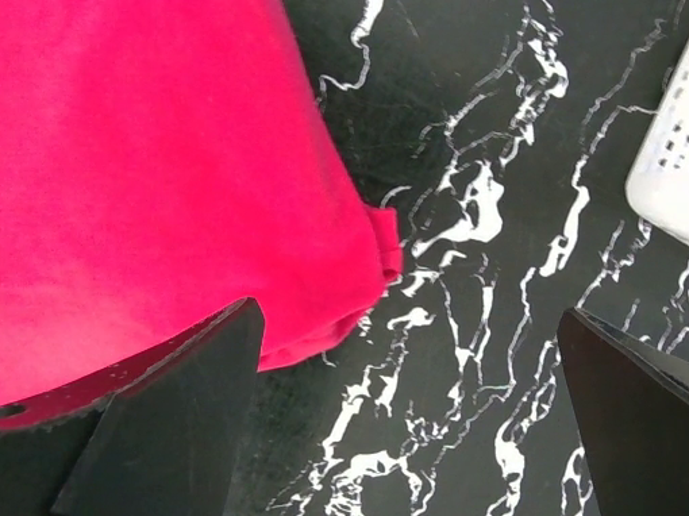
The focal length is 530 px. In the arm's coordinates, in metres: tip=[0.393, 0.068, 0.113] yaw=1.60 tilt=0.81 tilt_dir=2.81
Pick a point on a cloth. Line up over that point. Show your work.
Cloth: pixel (161, 181)
Going straight down, the gripper lands at: (351, 282)
Gap right in the image ≈ -0.066 m
Gap up in the image ≈ 0.041 m
Image right, in the arm's axes = (cos(yaw), sin(yaw)) = (cos(1.60), sin(1.60)) = (-0.029, 1.000)
Image up, in the arm's axes = (-sin(yaw), cos(yaw)) = (-1.000, -0.029)
Move = gap right * image right + gap up * image up = -0.066 * (-0.029, 1.000) + 0.041 * (-1.000, -0.029) = (-0.039, -0.067) m
Target = tip + move = (0.393, 0.068) + (-0.039, -0.067) = (0.354, 0.001) m
Distance to move = sqrt((-0.039)^2 + (-0.067)^2) = 0.078 m
Lined up before the move (within 0.02 m)? 0.078 >= 0.02, so no
